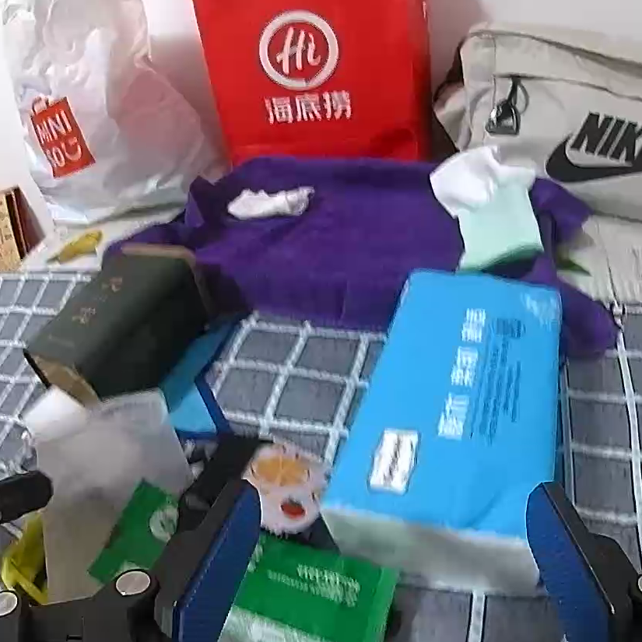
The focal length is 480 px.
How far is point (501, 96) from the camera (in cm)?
40.8
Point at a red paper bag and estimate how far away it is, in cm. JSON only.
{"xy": [316, 50], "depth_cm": 39.8}
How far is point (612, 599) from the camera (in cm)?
7.0
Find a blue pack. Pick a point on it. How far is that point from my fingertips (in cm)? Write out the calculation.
Where the fingertips would meet: pixel (397, 496), depth ~ 12.9 cm
Blue pack: pixel (446, 451), depth ~ 18.3 cm
Forward = object depth - fingertip depth = 18.3 - 12.9 = 5.4 cm
Right of the fingertips ~ 1.9 cm
Down from the fingertips ~ -0.3 cm
Distance = sqrt(forward**2 + right**2 + down**2) = sqrt(5.4**2 + 1.9**2 + (-0.3)**2) = 5.7 cm
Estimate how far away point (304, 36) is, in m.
0.39
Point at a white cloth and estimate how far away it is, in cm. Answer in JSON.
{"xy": [247, 205], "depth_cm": 44.8}
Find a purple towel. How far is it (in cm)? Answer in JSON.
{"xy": [385, 205], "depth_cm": 44.3}
